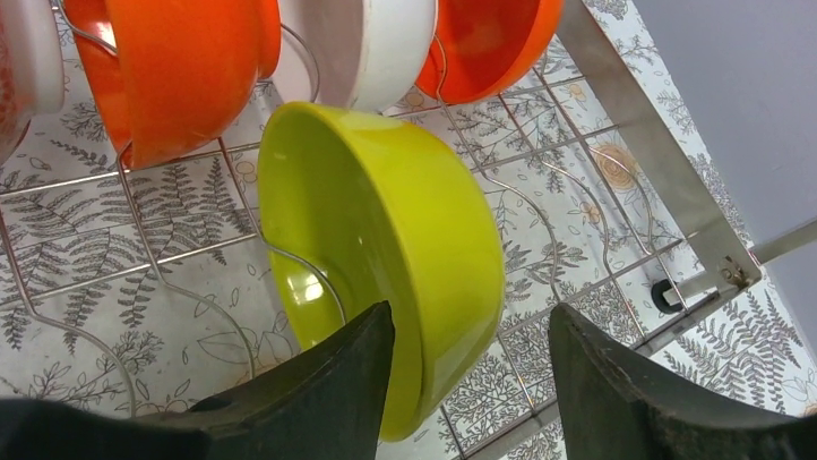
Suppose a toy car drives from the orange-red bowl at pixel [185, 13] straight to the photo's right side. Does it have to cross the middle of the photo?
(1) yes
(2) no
1
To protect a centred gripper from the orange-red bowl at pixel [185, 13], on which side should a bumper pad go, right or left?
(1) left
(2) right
1
